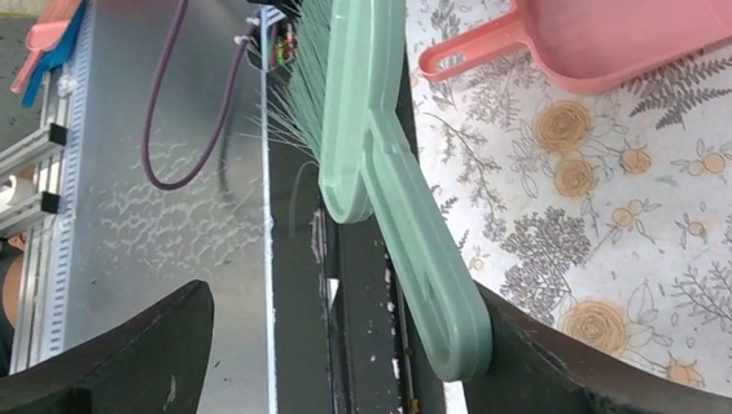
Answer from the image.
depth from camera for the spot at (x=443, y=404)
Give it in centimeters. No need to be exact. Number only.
41

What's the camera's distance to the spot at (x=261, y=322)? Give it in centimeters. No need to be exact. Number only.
51

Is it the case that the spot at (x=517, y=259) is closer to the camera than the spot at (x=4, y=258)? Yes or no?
yes

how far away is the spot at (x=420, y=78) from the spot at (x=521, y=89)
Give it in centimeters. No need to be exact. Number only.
9

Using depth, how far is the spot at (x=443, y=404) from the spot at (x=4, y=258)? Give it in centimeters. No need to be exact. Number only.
75

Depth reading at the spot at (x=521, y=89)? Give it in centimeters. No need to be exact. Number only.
44

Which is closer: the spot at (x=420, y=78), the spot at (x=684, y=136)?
spot at (x=684, y=136)

